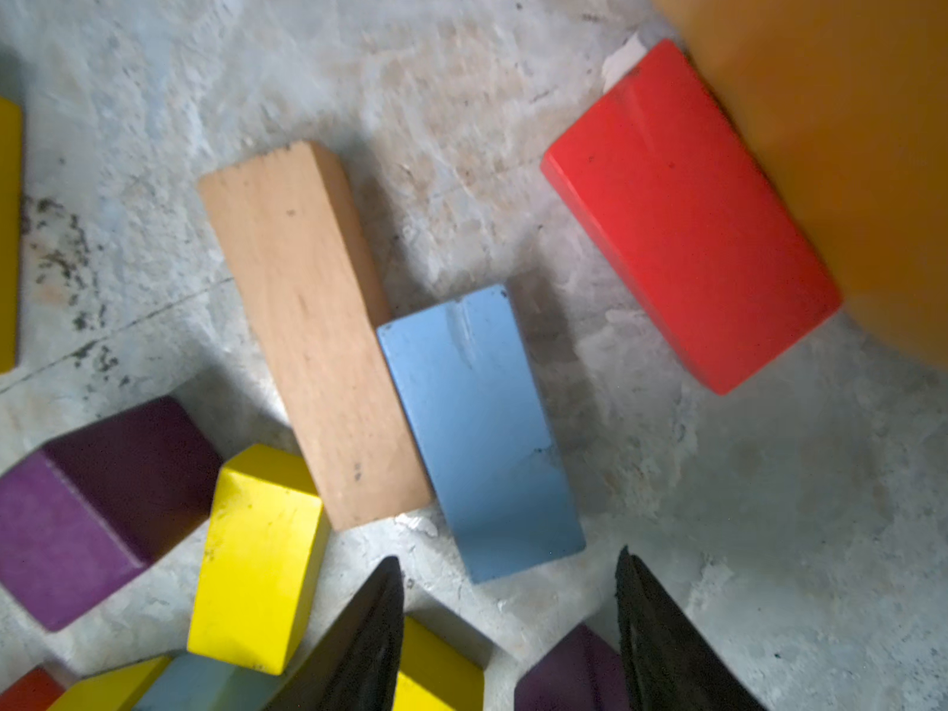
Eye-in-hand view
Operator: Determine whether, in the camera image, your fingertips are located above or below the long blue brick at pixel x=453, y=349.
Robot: Below.
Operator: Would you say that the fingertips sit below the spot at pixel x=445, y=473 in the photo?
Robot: Yes.
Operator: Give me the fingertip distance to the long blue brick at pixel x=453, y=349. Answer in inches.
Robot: 2.1in.
